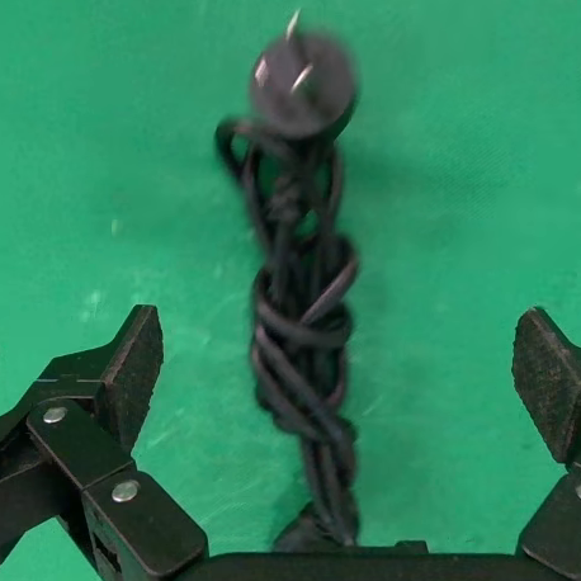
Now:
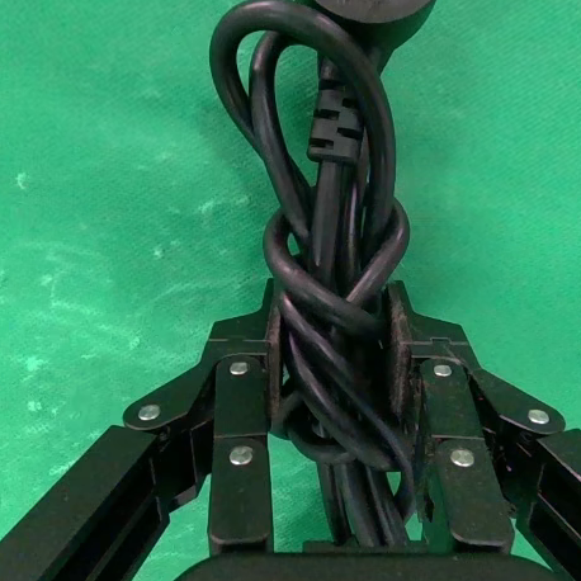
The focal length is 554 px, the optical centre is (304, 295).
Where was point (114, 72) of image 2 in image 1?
[178, 141]
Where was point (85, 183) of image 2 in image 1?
[161, 223]
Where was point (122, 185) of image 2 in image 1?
[188, 223]
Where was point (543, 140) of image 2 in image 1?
[507, 158]
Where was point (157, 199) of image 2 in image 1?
[215, 231]
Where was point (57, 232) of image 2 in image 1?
[143, 262]
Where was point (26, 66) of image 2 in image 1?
[114, 143]
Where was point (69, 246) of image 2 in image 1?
[152, 271]
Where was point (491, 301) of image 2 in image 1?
[478, 287]
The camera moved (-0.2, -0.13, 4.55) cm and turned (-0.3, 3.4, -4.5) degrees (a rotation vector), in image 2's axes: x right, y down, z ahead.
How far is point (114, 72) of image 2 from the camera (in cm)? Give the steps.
In image 1: (178, 141)
Lens distortion: small
Without the rotation = (178, 141) rotated by (0.3, -3.4, 4.5) degrees = (156, 125)
Parallax in y = 125 − 72 = 53 px
Pixels from centre = 125 − 295 = -170 px
Depth = (focal length × move down − pixels from centre × move ahead) ÷ parallax = (554 × (-0.13) − (-170) × 4.55) ÷ 53 = (-72.02 − (-773.5)) ÷ 53 = 701.48 ÷ 53 = 13.2 cm
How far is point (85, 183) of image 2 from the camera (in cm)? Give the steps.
In image 1: (161, 223)
Lens distortion: small
Without the rotation = (161, 223) rotated by (0.3, -3.4, 4.5) degrees = (132, 206)
Parallax in x = 132 − 85 = 47 px
Pixels from centre = 132 − 304 = -172 px
Depth = (focal length × move right − pixels from centre × move ahead) ÷ parallax = (554 × (-0.2) − (-172) × 4.55) ÷ 47 = (-110.8 − (-782.6)) ÷ 47 = 671.8 ÷ 47 = 14.3 cm
